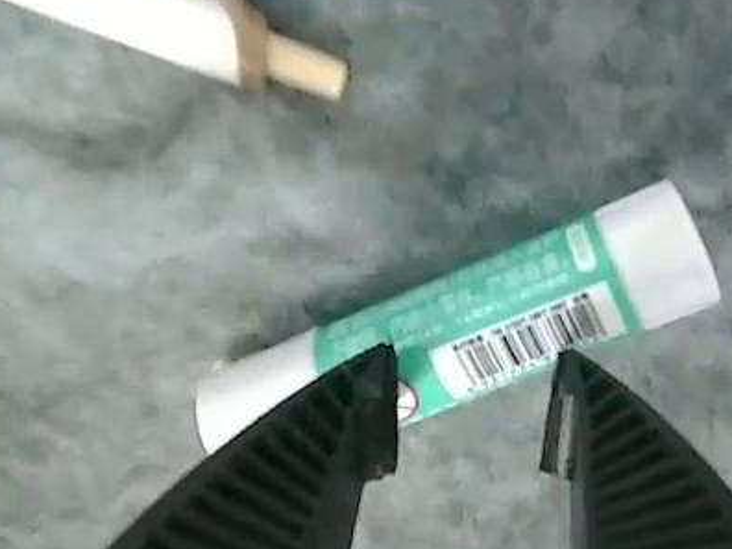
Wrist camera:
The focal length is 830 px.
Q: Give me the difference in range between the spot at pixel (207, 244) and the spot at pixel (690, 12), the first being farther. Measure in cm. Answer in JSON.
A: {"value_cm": 2.7}
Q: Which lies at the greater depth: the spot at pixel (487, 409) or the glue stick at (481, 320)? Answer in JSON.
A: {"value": "spot at pixel (487, 409)"}
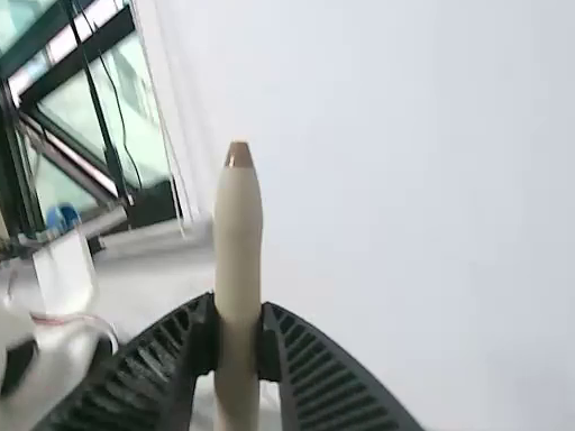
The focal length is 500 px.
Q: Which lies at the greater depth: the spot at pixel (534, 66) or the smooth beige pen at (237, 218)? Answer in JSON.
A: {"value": "spot at pixel (534, 66)"}
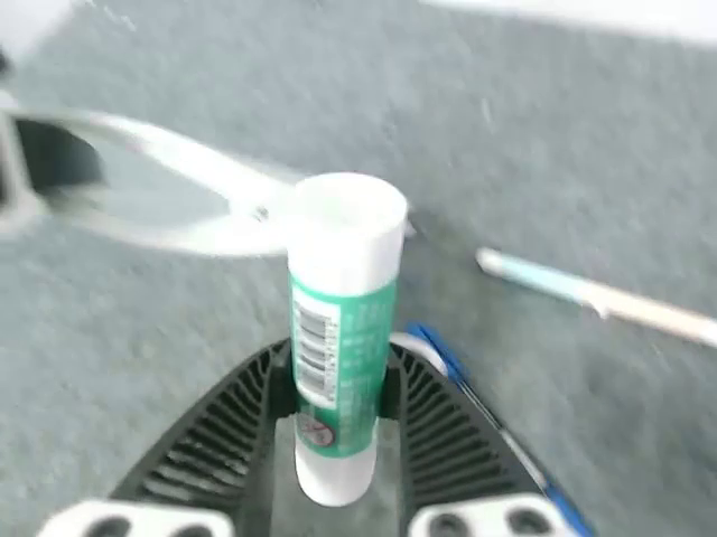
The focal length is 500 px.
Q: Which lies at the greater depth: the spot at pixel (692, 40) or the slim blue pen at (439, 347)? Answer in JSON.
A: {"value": "spot at pixel (692, 40)"}
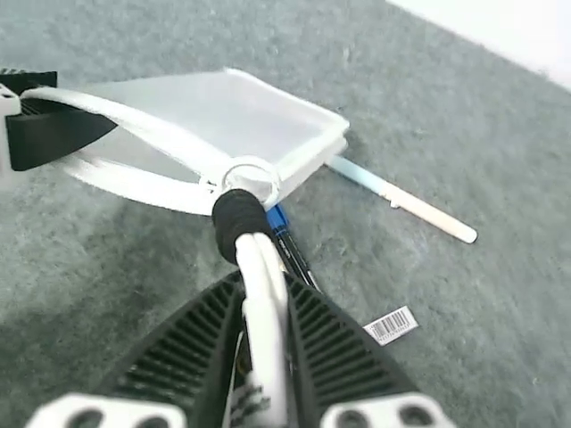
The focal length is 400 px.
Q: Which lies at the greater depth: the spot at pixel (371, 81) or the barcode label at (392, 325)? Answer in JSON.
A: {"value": "spot at pixel (371, 81)"}
